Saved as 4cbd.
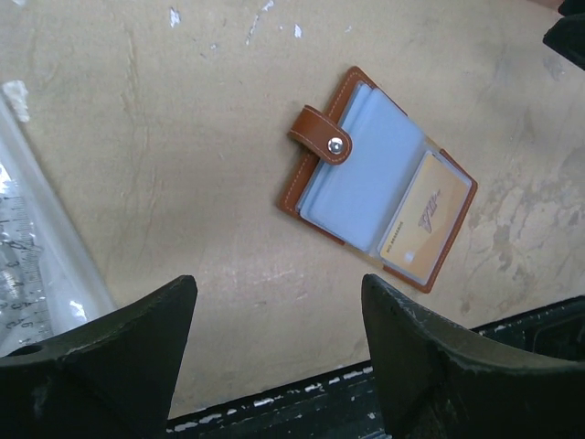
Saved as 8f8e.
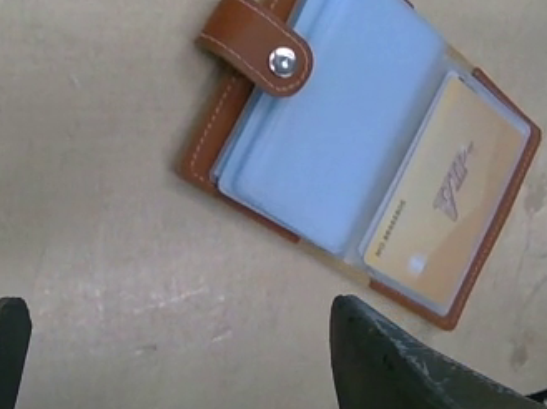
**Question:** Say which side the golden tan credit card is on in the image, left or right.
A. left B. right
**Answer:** B

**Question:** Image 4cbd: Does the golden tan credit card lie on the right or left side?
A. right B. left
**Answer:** A

